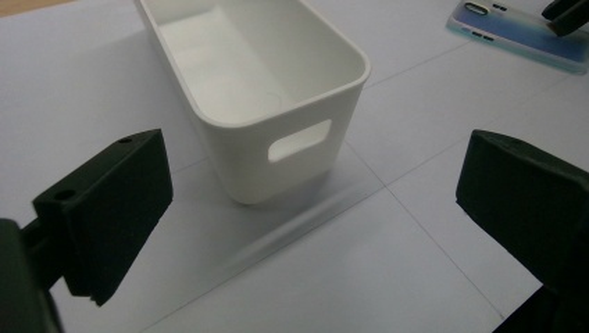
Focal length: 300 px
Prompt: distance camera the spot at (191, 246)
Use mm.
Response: 200

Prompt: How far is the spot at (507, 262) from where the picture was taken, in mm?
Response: 200

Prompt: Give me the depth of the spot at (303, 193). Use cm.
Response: 22.4

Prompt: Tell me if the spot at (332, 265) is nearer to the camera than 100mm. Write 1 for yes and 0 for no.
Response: 0

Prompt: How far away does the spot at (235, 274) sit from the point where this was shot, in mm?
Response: 190

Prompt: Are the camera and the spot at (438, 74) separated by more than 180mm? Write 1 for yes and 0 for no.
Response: 1

